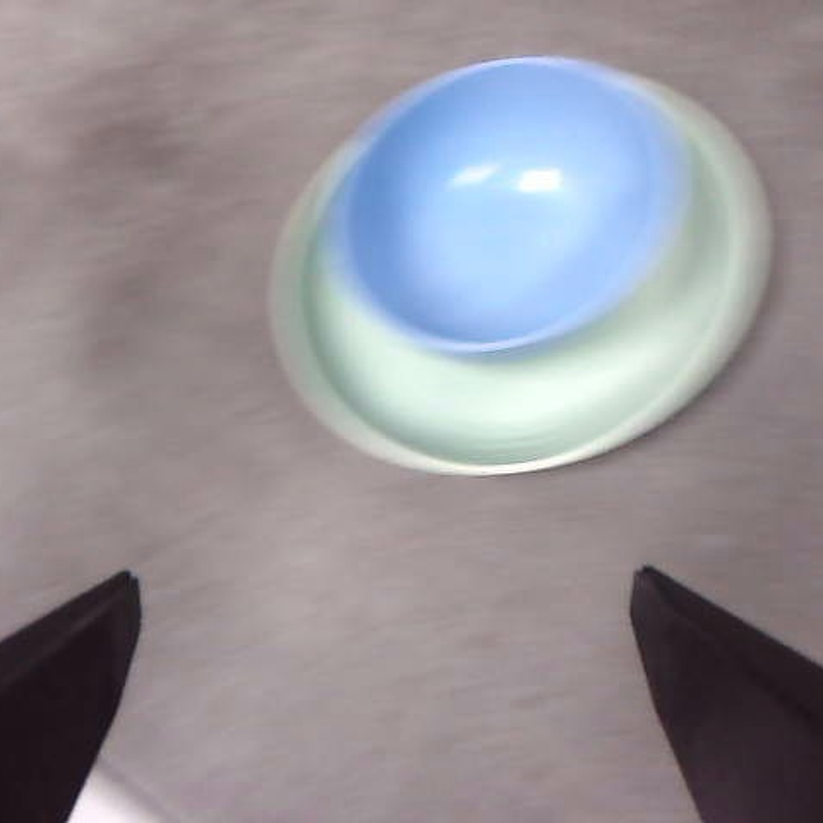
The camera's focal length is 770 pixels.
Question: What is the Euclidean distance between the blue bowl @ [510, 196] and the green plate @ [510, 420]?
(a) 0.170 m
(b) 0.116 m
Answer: b

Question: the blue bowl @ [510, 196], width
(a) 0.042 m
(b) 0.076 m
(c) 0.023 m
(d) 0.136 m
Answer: d

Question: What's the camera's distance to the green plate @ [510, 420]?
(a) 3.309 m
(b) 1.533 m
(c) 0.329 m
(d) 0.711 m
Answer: c

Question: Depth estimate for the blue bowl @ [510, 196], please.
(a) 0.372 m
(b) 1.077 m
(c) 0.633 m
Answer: a

